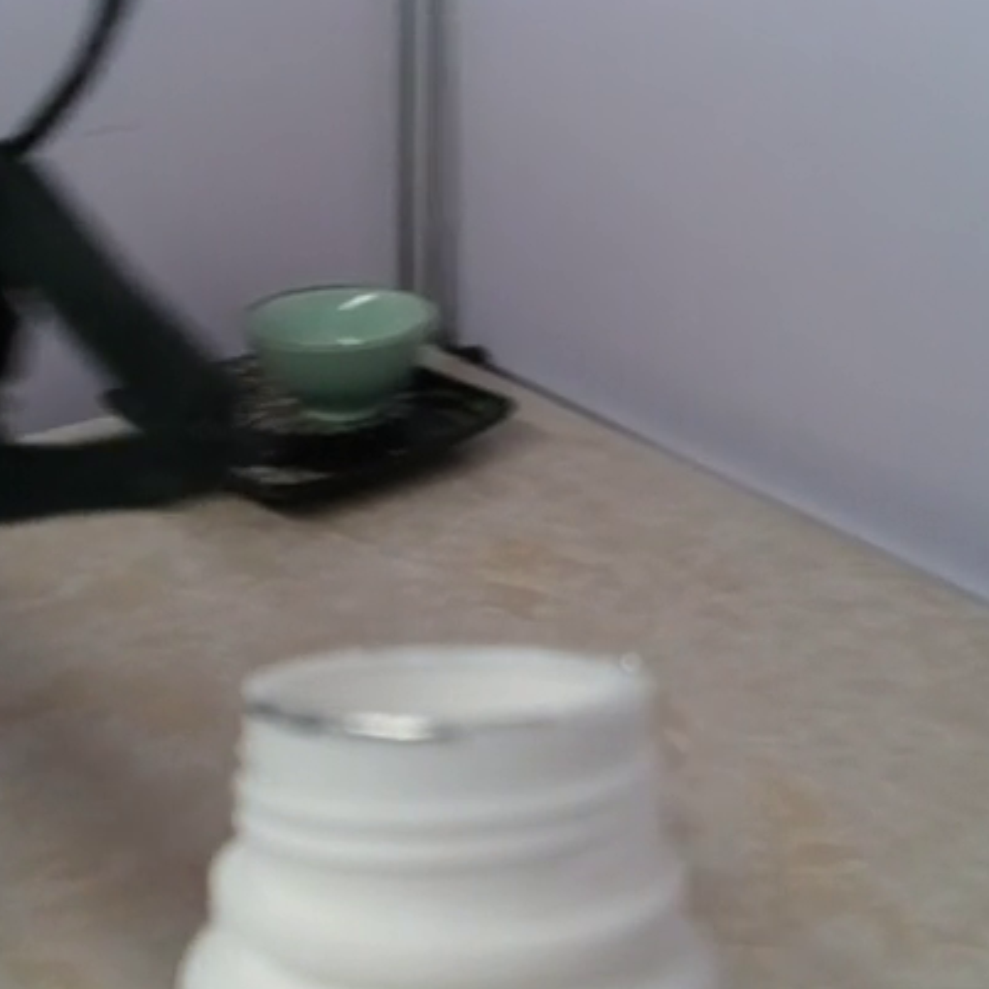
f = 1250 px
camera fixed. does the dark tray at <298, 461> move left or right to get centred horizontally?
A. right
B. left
A
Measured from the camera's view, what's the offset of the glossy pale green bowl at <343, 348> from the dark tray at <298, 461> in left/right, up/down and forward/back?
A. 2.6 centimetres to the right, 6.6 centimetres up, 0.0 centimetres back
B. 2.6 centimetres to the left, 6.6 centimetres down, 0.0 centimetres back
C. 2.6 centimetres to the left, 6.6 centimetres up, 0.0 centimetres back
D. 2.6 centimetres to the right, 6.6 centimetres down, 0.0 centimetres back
A
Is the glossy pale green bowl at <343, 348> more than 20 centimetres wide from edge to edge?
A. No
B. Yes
A
